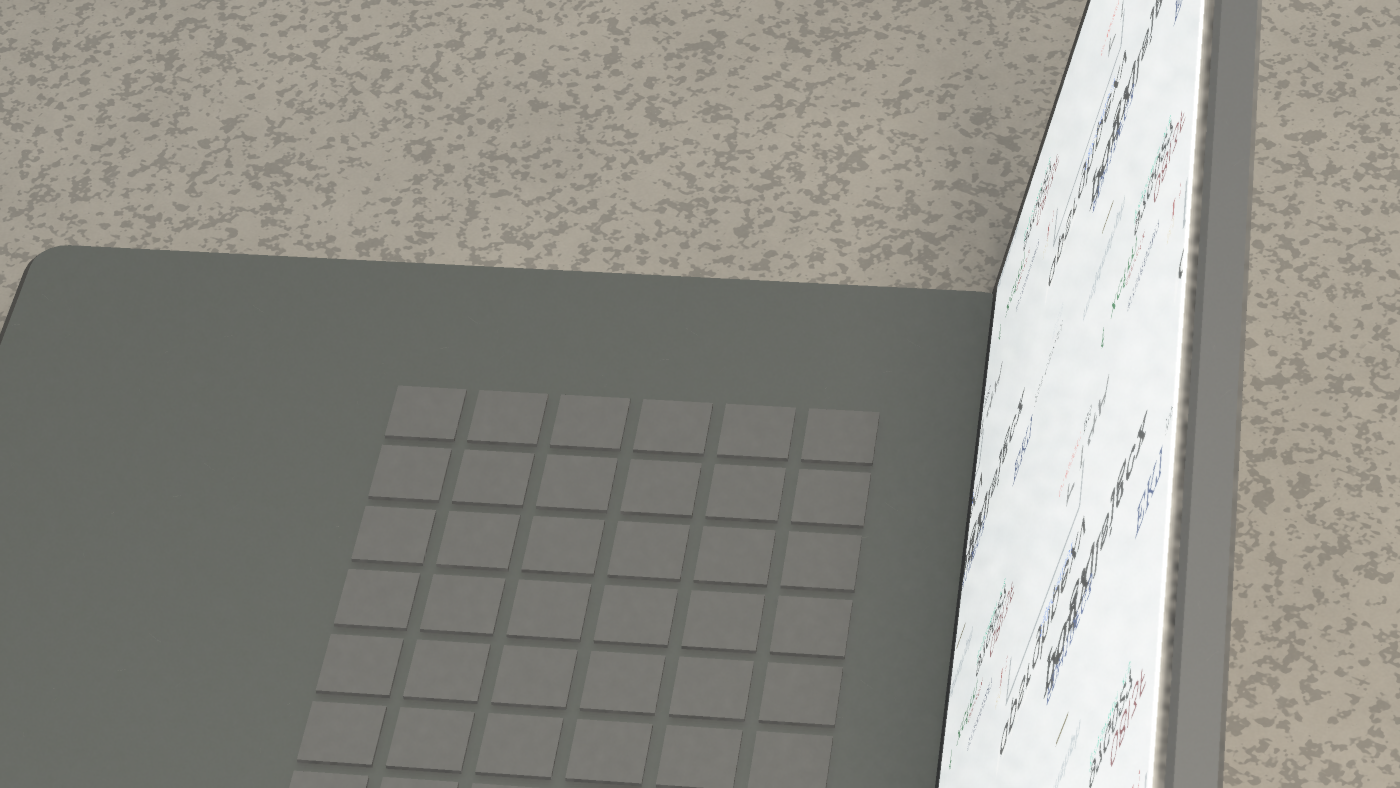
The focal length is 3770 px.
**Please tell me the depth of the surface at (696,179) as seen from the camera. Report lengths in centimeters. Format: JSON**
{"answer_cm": 92.9}

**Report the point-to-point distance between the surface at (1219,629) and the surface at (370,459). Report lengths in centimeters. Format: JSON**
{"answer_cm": 35.6}

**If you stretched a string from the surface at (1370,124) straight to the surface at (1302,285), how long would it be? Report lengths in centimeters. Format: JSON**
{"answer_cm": 6.1}

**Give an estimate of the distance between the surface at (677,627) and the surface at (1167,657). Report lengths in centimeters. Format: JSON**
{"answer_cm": 29.1}

